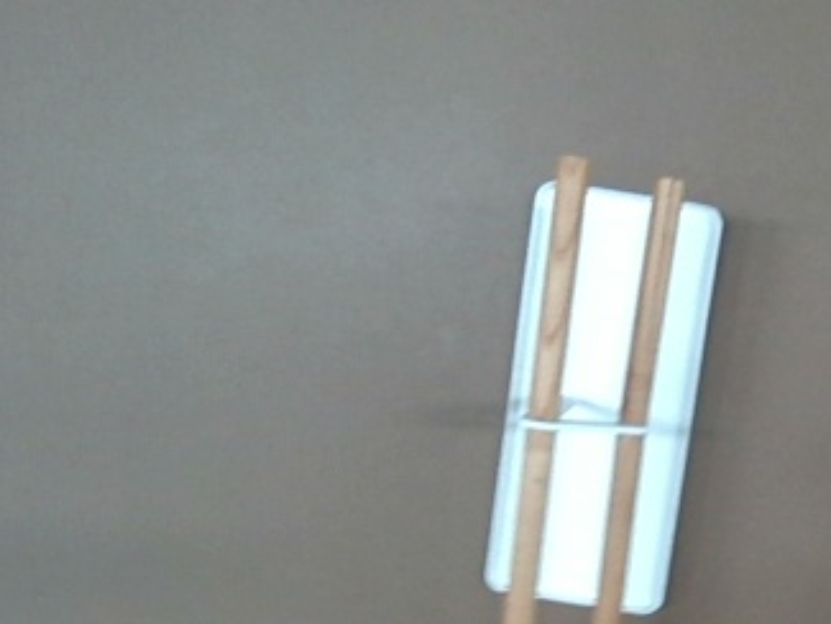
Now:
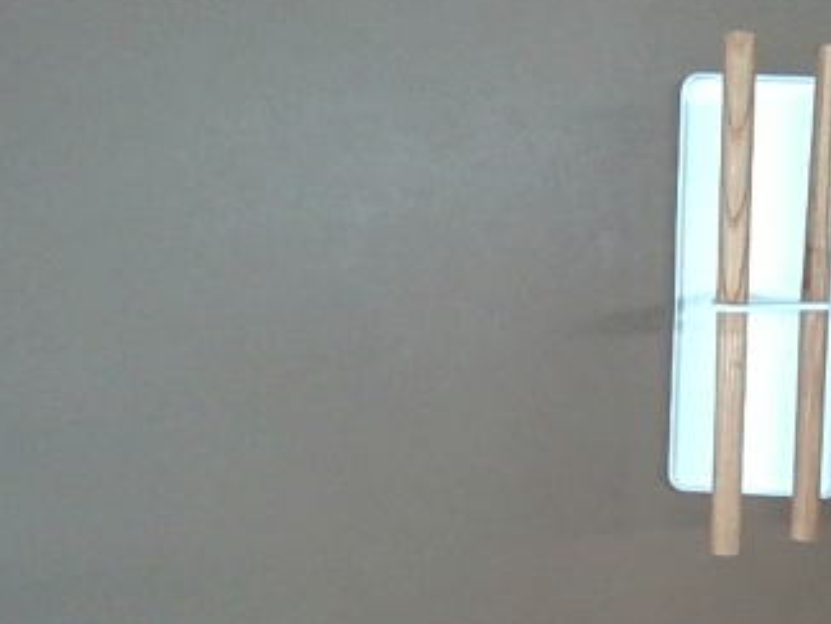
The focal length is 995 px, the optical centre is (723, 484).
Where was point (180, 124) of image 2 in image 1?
[15, 160]
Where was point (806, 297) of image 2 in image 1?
[623, 420]
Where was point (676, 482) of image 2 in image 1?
[491, 581]
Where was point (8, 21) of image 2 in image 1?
out of view
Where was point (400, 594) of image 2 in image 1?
out of view
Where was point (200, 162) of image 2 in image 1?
[32, 202]
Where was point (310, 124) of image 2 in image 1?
[155, 179]
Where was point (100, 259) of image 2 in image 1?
out of view
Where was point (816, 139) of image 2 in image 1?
[645, 266]
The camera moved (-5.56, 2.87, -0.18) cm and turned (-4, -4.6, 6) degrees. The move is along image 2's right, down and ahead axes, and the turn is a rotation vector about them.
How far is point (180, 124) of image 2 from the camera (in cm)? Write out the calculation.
In image 1: (15, 160)
Lens distortion: too large to triangulate
Depth ≈ 56.9 cm
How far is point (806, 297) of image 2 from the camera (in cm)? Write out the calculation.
In image 1: (623, 420)
Lens distortion: small
Corrected for the turn = (623, 420) rotated by (4, 4.6, -6) degrees = (693, 357)
Parallax in x = 693 - 806 = -113 px
Pixels from centre = 693 - 723 = -30 px
Depth = (focal length · move right - pixels from centre · move ahead) / parallax = (995 · (-5.56) - (-30) · (-0.18)) / (-113) = (-5532.2 - 5.4) / (-113) = -5537.6 / (-113) = 49.0 cm
